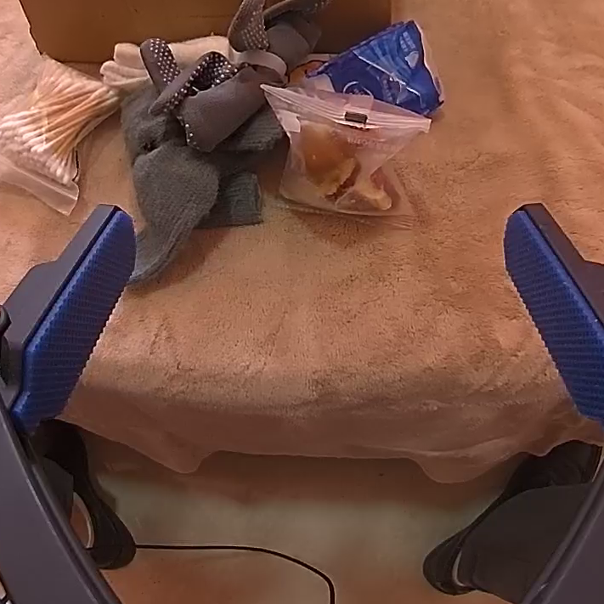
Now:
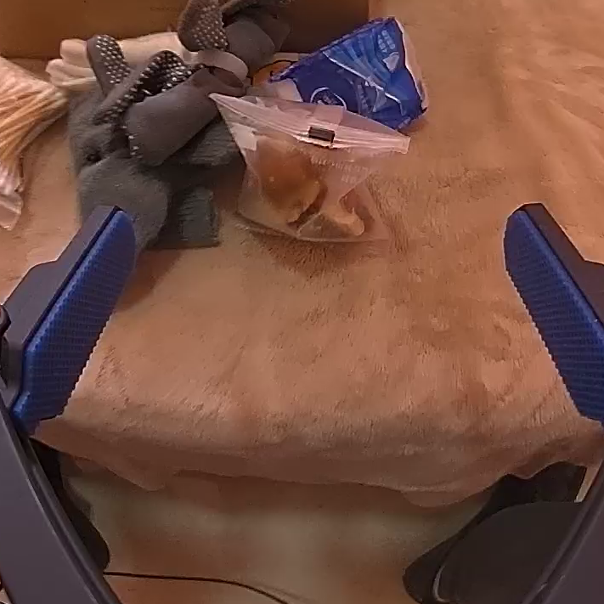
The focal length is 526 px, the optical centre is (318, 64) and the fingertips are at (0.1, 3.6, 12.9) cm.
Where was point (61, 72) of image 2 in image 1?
[114, 73]
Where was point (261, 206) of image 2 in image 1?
[302, 183]
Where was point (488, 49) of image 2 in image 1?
[496, 51]
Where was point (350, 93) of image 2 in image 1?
[377, 87]
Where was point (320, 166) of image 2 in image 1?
[355, 145]
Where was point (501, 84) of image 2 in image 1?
[509, 82]
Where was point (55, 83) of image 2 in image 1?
[108, 83]
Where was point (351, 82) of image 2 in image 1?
[377, 78]
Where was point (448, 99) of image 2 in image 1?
[461, 96]
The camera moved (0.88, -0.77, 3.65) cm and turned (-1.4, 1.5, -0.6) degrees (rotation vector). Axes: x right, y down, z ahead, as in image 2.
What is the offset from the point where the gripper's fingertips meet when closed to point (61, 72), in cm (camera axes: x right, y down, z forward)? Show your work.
Same point in image 1: (114, 73)
Lens distortion: too large to triangulate
Estimated depth ≈ 26.7 cm
Right of the camera ≈ -14.3 cm
Down from the camera ≈ 0.4 cm
Offset = (right, down, depth) - fingertips = (-14.3, 0.4, 26.7) - (0.1, 3.6, 12.9) = (-14.4, -3.2, 13.8) cm
Between the fingers? no
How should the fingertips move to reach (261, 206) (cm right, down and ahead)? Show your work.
Same point in image 1: (302, 183)
Lens distortion: small
With the camera's turn undone = (302, 183) rotated by (1.4, -1.5, 0.6) degrees = (287, 169)
Shift in y = 169 - 206 = -37 px
Pixels from centre = 169 - 64 = 105 px
Depth = (focal length × move down - pixels from centre × move ahead) / shift = (526 × (-0.77) - 105 × 3.65) / (-37) = (-405.02 - 383.25) / (-37) = -788.27 / (-37) = 21.3 cm
Right of the camera ≈ -2.4 cm
Down from the camera ≈ 5.9 cm
Offset = (right, down, depth) - fingertips = (-2.4, 5.9, 21.3) - (0.1, 3.6, 12.9) = (-2.5, 2.3, 8.4) cm
Between the fingers? no
